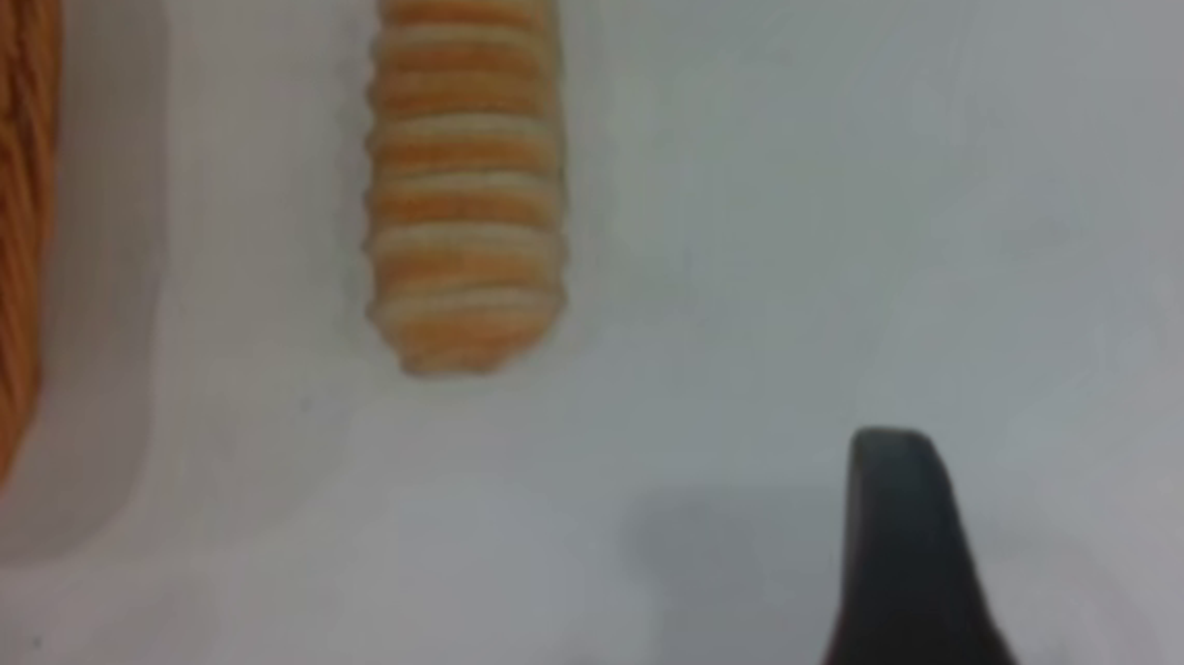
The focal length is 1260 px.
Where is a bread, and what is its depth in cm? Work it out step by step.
Position in the image: (467, 152)
Edge pixels: (368, 153), (565, 153)
Span in the image = 565 - 368 = 197 px
True span ≈ 6.2 cm
Depth = focal length × true span / span in the image = 1260 × 6.2 / 197 = 39.7 cm
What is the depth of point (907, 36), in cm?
46.4
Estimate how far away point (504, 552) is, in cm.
40.0
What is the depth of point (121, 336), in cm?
40.7
